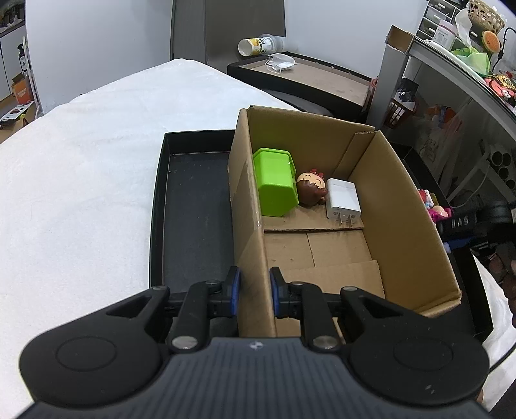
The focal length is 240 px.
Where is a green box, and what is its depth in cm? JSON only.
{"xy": [274, 170], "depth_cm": 22.6}
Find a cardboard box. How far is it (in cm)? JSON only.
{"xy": [393, 255], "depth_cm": 20.8}
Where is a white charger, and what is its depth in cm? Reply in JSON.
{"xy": [342, 205], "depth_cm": 25.3}
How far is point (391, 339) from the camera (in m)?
0.054
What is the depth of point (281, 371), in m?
0.048
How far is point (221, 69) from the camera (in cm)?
66.9
